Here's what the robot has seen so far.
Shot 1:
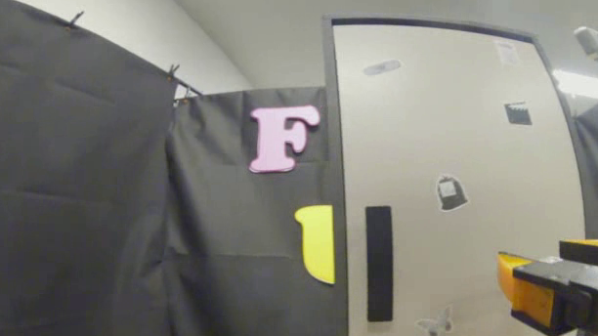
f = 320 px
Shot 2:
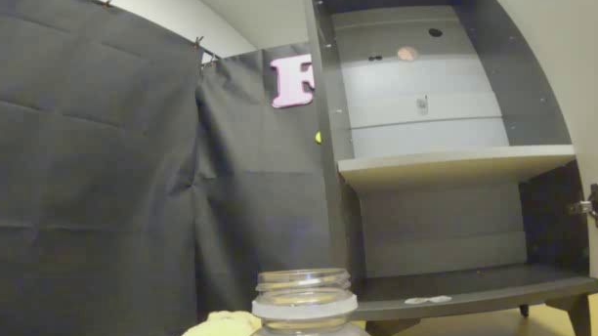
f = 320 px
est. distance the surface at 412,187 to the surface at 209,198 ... 0.819 m
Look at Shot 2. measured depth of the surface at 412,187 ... 0.558 m
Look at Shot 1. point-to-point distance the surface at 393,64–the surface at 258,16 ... 2.457 m
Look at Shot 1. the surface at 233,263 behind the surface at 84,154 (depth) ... 0.169 m
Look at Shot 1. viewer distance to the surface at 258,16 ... 2.444 m
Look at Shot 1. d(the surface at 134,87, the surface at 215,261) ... 0.893 m
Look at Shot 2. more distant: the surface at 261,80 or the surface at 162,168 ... the surface at 261,80
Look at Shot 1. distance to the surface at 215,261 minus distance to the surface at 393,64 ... 0.603 m
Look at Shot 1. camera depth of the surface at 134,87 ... 1.171 m
